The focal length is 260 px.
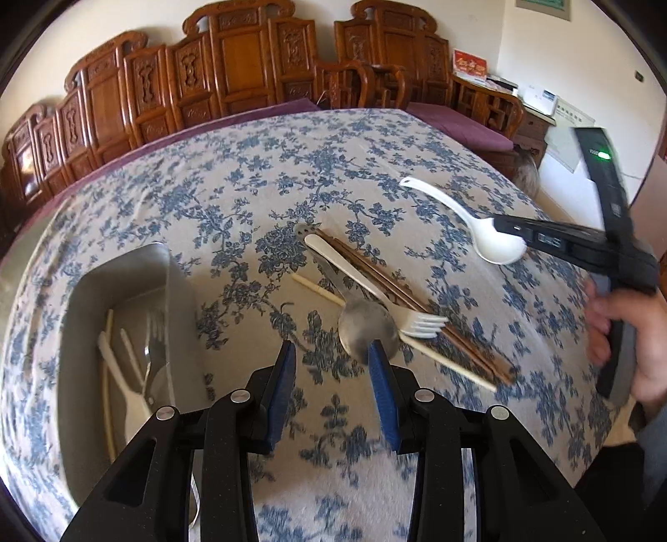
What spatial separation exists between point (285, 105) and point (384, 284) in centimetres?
108.4

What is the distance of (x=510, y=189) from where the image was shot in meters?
0.347

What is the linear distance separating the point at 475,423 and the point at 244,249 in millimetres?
235

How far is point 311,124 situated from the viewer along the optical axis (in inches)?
18.54

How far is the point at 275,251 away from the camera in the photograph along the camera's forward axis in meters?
0.239

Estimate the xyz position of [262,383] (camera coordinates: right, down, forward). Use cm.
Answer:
(-2.7, 3.8, 8.9)

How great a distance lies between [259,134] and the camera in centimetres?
43.9

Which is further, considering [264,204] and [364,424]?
[264,204]

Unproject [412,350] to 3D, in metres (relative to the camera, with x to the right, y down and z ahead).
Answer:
(0.059, 0.050, 0.182)

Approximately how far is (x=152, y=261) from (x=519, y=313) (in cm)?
33.9

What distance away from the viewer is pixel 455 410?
6.5cm

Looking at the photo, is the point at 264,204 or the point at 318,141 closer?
the point at 264,204

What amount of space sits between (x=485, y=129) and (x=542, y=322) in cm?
110.9

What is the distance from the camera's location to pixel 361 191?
30.4cm

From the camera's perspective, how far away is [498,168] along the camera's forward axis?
89.4cm

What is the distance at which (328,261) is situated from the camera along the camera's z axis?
9.16 inches

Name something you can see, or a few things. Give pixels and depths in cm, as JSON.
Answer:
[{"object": "cream chopstick", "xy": [450, 362], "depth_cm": 17.1}, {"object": "metal spoon", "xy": [366, 325], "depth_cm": 18.0}, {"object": "cream fork", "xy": [374, 288], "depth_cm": 20.7}, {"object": "metal tray", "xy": [174, 284], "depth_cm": 16.0}, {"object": "white spoon", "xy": [494, 243], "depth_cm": 22.5}]

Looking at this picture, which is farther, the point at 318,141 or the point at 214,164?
the point at 318,141
